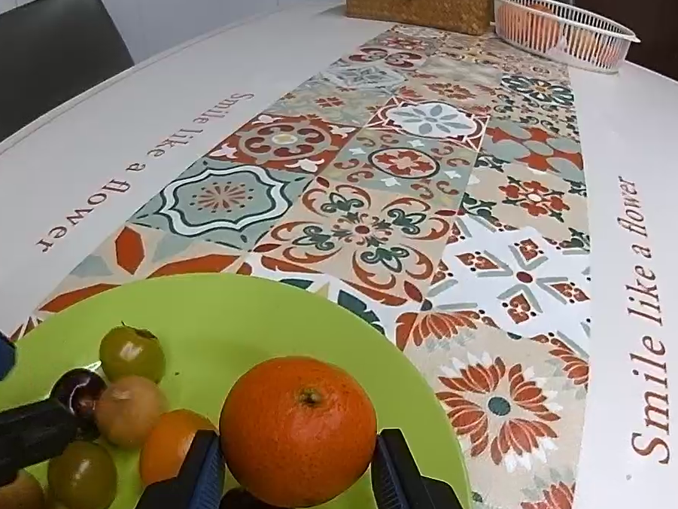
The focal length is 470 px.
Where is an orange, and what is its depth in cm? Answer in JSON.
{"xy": [297, 422], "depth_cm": 10.4}
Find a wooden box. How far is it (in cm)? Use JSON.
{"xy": [439, 0], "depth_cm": 62.2}
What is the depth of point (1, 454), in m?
0.100
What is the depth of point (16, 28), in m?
0.712
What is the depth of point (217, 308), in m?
0.212
